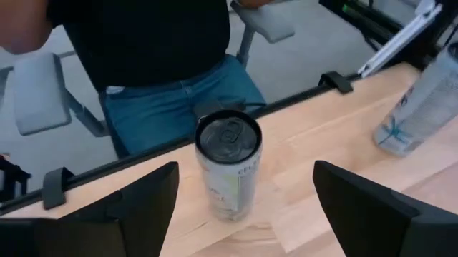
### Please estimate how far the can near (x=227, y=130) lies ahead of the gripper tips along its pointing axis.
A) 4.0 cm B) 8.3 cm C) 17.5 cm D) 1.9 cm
B)

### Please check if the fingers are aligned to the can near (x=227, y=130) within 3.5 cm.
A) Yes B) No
A)

